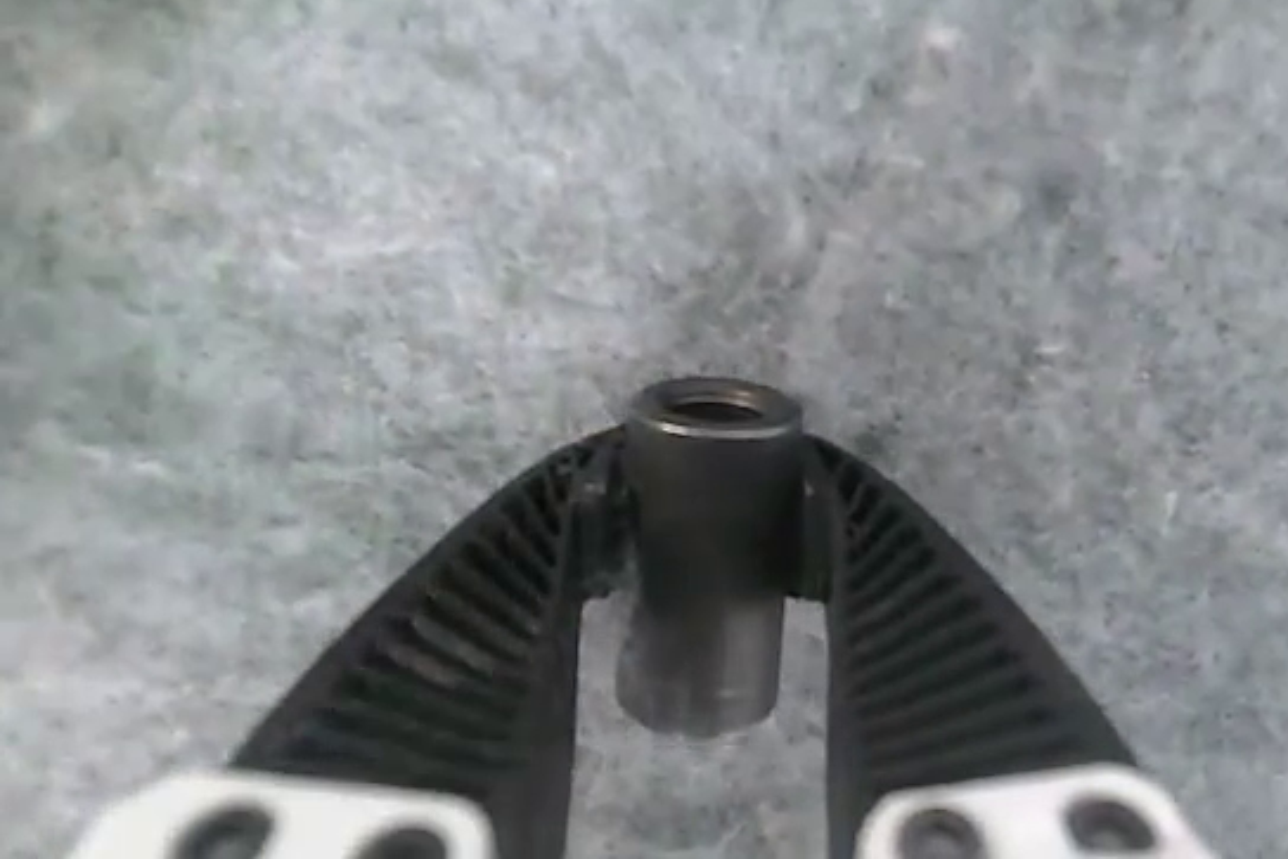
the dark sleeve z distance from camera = 11 cm
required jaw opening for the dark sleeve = 2 cm
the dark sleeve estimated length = 4 cm
